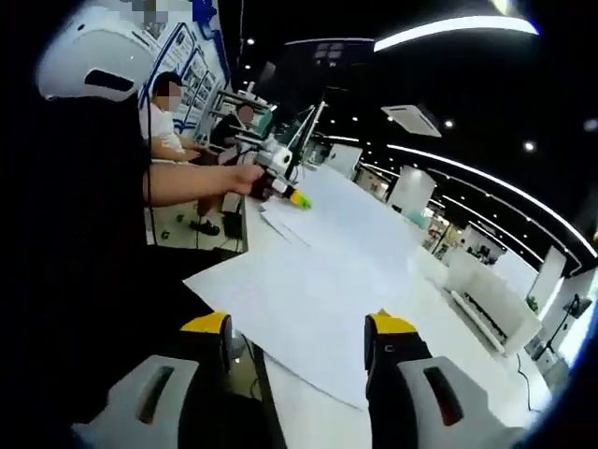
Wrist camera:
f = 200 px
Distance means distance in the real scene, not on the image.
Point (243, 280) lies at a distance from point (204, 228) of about 1.59 metres.
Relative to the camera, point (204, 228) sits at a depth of 1.60 metres.
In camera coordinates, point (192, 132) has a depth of 3.41 metres.
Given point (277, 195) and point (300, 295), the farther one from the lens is point (277, 195).
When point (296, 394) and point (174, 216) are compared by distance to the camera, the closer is point (296, 394).
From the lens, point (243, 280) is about 0.21 metres away.
